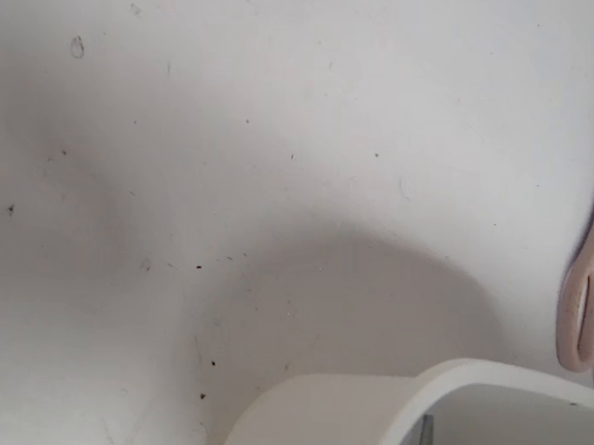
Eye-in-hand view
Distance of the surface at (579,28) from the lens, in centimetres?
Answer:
36.4cm from the camera.
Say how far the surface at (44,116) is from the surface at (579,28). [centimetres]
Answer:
30.1cm or so.
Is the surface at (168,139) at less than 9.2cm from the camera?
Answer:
no
